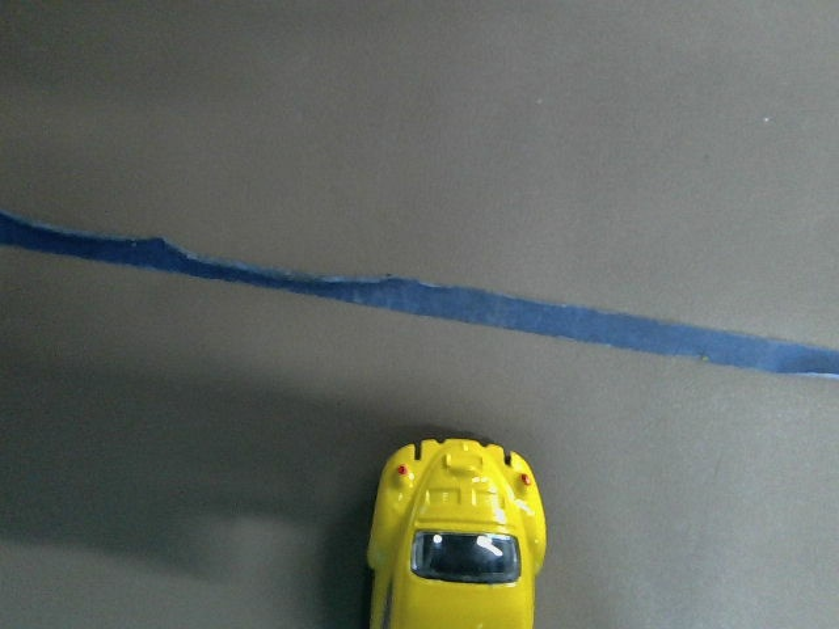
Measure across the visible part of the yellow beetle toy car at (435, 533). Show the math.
Physical size ≈ 4.4 cm
Endpoints: (371, 533), (546, 533)
Size in the image = 546 - 371 = 175 px
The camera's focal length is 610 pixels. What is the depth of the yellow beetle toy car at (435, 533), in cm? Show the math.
Distance from the camera = focal length * physical size / size in the image = 610 * 4.4 / 175 = 15.3 cm
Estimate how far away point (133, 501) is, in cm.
17.3
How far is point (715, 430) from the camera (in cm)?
17.9
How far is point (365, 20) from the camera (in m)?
0.162
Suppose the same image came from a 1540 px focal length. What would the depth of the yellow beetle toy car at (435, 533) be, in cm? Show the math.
Distance from the camera = focal length * physical size / size in the image = 1540 * 4.4 / 175 = 38.7 cm
